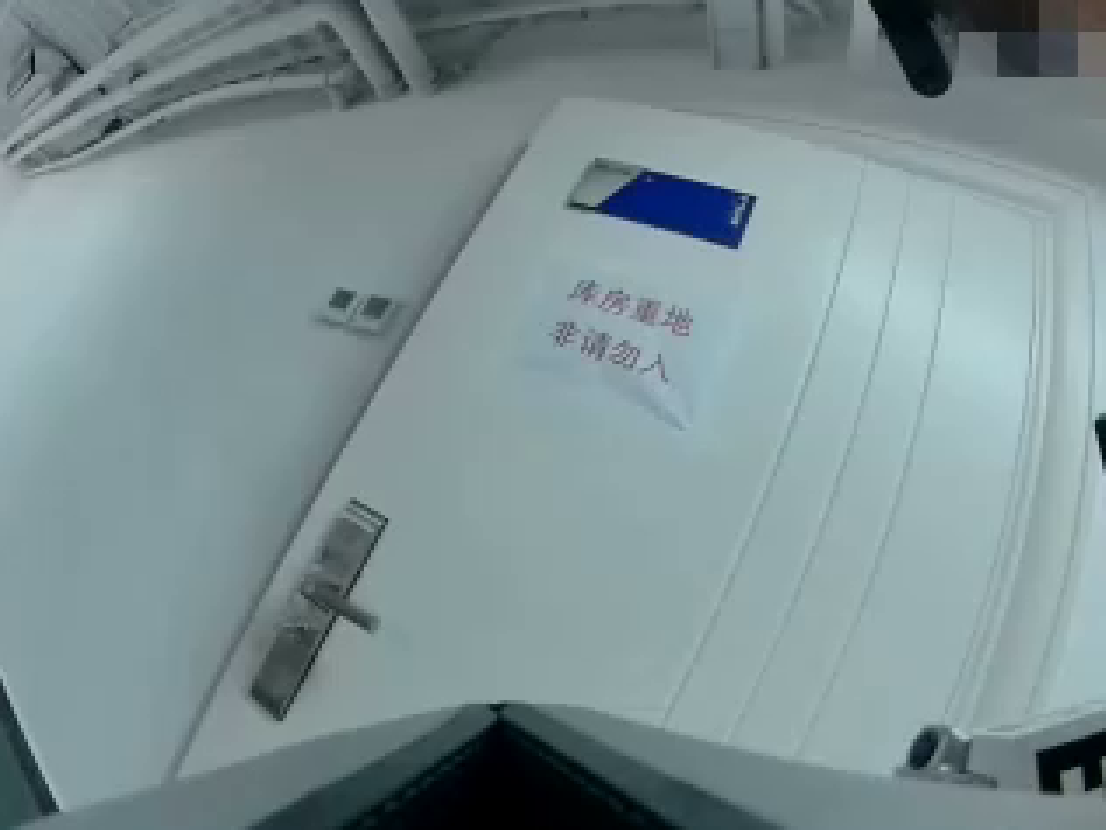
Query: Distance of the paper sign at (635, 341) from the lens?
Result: approx. 72.9cm
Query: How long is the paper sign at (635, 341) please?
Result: approx. 27.9cm
